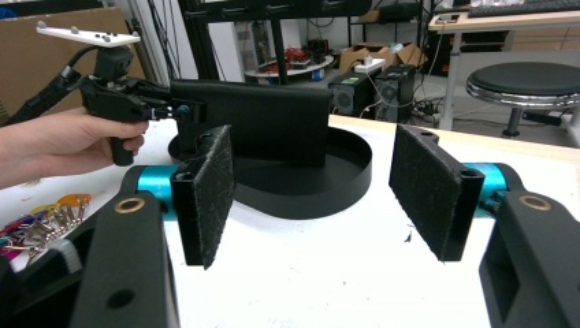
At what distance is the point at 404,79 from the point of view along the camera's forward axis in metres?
1.706

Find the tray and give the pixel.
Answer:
(335,185)

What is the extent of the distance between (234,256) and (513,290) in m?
0.228

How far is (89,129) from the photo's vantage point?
0.328m

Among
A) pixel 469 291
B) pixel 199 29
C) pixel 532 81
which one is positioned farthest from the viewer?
pixel 199 29

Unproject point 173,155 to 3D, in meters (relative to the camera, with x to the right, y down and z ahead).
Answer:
(-0.164, -0.012, 0.416)

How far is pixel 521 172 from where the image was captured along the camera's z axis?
0.314 metres

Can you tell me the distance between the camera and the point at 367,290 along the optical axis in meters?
0.219

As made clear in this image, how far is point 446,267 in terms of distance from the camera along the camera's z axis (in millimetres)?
227

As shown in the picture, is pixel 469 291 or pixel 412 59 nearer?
pixel 469 291

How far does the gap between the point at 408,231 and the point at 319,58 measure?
316.1 centimetres

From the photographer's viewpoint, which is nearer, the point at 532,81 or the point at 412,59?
the point at 532,81

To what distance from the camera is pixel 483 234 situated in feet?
0.819

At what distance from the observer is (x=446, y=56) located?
8.025 ft

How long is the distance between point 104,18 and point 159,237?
6.638 ft

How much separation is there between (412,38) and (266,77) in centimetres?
158.1

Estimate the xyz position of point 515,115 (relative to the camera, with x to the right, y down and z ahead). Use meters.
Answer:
(0.728, -0.156, 0.954)

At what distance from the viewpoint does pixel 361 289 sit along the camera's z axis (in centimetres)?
22.1

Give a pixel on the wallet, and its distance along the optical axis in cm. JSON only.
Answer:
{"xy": [253, 119], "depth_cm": 35.4}
